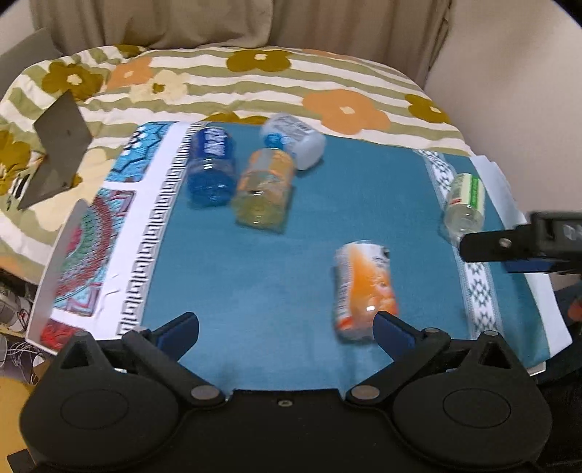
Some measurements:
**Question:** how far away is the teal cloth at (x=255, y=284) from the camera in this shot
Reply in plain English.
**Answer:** Approximately 11 inches.

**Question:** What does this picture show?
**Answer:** It shows a black gripper above a blue-teal surface holding several can-like objects, with patterned fabric behind.

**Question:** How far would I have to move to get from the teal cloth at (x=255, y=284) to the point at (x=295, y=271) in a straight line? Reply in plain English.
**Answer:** About 2 inches apart.

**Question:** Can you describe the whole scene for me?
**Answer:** A black gripper reaches in over a blue-teal surface with white, patterned bands near its sides. Several can-like objects in blue, orange and silvery colours are spread over it. Behind it is fabric with wavy green, cream and orange patterning.

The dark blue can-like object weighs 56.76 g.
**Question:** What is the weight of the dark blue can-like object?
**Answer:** 56.76 g

